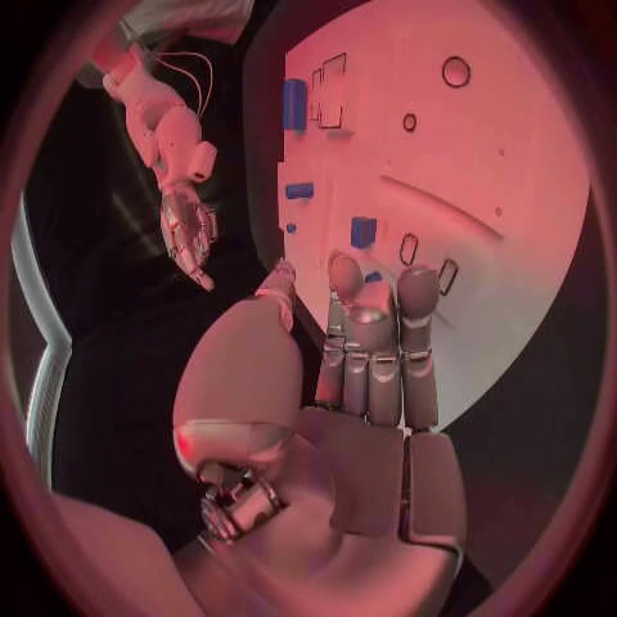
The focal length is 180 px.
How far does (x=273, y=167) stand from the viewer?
315mm

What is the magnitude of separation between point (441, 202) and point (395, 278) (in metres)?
0.074

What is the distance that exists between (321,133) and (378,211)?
0.122 metres

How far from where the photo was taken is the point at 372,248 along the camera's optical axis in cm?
17.1

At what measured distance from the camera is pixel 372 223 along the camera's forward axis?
15.2cm

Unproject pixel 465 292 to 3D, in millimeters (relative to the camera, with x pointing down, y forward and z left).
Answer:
(-11, 102, -118)

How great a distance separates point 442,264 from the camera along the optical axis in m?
0.112

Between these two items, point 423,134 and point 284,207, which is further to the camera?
point 284,207

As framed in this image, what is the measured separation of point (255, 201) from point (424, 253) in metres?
0.468

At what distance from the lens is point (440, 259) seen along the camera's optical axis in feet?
0.370

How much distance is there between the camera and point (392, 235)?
146mm

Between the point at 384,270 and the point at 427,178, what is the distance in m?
0.086

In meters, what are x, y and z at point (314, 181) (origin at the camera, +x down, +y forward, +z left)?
(-0.136, 0.210, -0.004)

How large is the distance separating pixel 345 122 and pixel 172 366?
952 millimetres

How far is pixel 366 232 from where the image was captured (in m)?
0.149

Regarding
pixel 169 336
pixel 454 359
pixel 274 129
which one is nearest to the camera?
pixel 454 359

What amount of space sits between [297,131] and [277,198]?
133mm

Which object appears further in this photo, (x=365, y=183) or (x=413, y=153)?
(x=365, y=183)

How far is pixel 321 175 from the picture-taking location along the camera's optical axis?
19.6cm

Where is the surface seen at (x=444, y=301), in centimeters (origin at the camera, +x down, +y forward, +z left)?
(-0.5, 12.0, -11.0)

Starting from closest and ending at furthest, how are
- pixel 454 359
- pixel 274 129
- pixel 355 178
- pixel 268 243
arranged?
pixel 454 359, pixel 355 178, pixel 274 129, pixel 268 243

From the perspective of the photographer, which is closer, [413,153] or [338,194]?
[413,153]

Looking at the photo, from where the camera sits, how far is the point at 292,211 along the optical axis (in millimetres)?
271
